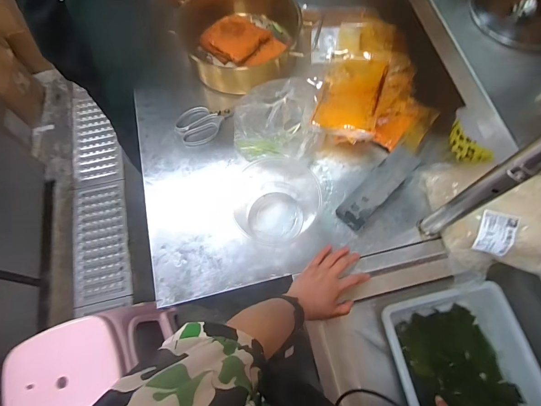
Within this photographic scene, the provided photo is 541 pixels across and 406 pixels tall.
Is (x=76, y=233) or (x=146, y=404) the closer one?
(x=146, y=404)

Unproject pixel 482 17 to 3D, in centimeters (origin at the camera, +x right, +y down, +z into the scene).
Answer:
(33.0, -28.9, 49.0)

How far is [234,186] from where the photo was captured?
2.377 feet

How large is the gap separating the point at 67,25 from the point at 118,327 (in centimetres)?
81.7

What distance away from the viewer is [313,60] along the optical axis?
833mm

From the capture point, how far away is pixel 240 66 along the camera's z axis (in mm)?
807

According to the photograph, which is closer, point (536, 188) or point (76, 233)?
point (536, 188)

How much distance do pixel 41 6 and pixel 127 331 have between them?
34.75 inches

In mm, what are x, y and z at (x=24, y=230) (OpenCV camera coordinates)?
(-1042, 115, 1360)

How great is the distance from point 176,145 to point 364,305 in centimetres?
62.7

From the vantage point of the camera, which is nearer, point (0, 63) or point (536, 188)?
point (536, 188)

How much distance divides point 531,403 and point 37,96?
2481 mm

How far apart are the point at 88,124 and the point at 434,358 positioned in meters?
2.00

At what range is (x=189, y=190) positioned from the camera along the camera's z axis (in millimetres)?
728

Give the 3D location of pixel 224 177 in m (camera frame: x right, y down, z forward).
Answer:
(-0.104, -0.058, 0.732)

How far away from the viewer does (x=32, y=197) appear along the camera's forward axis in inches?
56.98

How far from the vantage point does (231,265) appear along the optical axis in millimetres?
652

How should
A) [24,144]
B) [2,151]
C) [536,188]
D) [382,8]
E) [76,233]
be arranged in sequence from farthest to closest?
[24,144]
[76,233]
[2,151]
[382,8]
[536,188]

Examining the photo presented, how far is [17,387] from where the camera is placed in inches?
34.78

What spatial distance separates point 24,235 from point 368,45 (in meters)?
1.50

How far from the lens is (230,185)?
0.73 metres

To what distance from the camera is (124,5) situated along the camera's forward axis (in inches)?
26.30

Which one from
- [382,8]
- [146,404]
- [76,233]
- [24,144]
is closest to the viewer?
[146,404]
